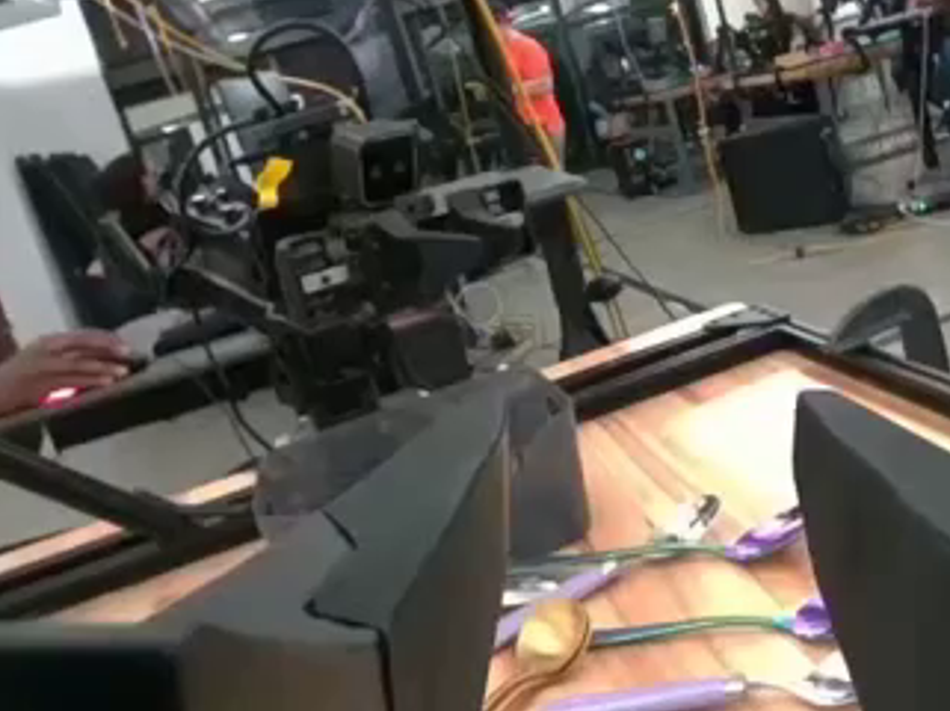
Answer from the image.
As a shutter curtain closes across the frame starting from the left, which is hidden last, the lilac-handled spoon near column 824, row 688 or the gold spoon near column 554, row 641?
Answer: the lilac-handled spoon
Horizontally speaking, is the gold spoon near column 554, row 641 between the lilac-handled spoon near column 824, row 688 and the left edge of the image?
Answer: yes
